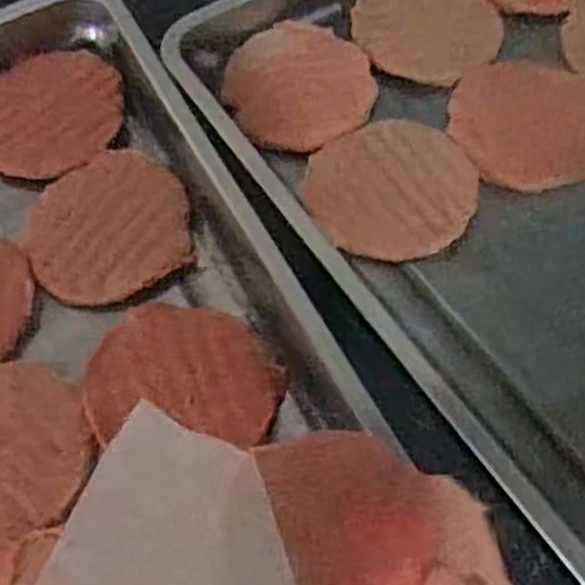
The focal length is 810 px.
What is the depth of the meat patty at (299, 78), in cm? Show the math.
Endpoints: (221, 87), (378, 86)
Real size ≈ 11.4 cm
Size in the image = √((378 - 221)² + (87 - 86)²) = 157 px
Depth = focal length × real size / size in the image = 810 × 11.4 / 157 = 58.8 cm
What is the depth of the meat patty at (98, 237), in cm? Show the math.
Endpoints: (22, 239), (193, 239)
Real size ≈ 11.2 cm
Size in the image = 193 - 22 = 171 px
Depth = focal length × real size / size in the image = 810 × 11.2 / 171 = 53.1 cm
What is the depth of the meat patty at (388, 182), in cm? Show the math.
Endpoints: (298, 191), (479, 190)
Real size ≈ 11.9 cm
Size in the image = √((479 - 298)² + (191 - 190)²) = 181 px
Depth = focal length × real size / size in the image = 810 × 11.9 / 181 = 53.3 cm
